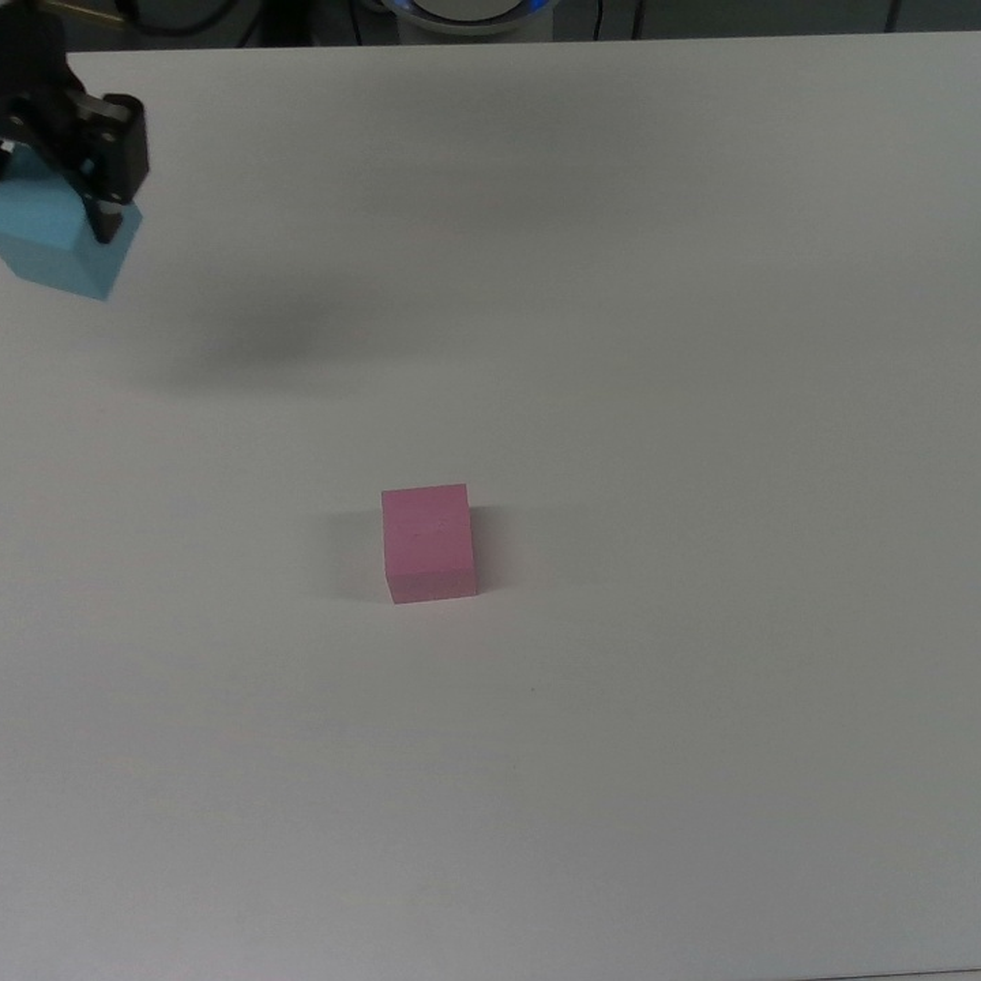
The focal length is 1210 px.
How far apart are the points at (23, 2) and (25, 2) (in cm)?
0.1
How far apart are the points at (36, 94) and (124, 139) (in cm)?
4.6
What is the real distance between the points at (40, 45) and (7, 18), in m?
0.03
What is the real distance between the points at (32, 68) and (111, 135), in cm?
4.8
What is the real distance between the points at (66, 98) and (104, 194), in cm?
6.9
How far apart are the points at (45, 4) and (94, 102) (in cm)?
5.4
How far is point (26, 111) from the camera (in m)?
0.62
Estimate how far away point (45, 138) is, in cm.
63.6
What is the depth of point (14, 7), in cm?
56.5
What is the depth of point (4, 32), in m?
0.57
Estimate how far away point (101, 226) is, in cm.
69.9
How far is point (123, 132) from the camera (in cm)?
62.5
